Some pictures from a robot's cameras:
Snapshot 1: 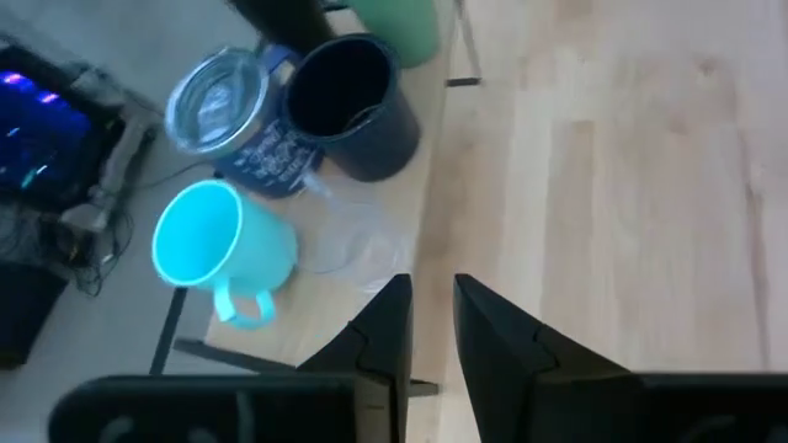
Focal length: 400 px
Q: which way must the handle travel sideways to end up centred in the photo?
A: right
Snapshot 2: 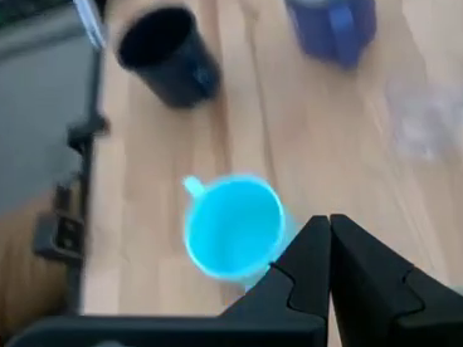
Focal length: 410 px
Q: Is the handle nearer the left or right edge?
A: right
